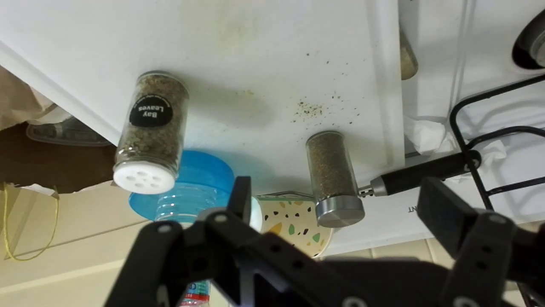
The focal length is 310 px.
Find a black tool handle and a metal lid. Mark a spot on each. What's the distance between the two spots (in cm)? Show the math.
Black tool handle: pixel (447, 166), depth: about 38.0 cm
Metal lid: pixel (339, 210), depth: about 27.6 cm
Difference across the image: about 15.7 cm
Depth difference = 38.0 - 27.6 = 10.4 cm
Straight-line distance = sqrt(difference across the image^2 + depth difference^2) = sqrt(15.7^2 + 10.4^2) = 18.8 cm
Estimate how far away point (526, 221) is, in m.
0.40
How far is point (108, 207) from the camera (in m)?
0.93
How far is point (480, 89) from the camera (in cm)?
37.9
